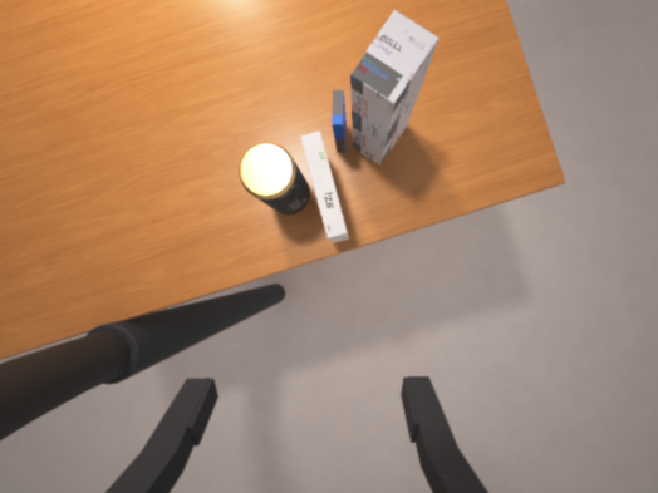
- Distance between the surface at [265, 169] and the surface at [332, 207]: 3.5 inches
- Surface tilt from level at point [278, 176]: 0°
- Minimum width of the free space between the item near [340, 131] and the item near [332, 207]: 0.6 inches
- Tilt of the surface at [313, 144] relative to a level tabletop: 0°
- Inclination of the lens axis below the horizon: 84°
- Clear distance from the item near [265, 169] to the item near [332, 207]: 0.5 inches
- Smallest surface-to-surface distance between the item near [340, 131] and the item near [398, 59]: 0.4 inches
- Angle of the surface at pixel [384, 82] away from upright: 90°
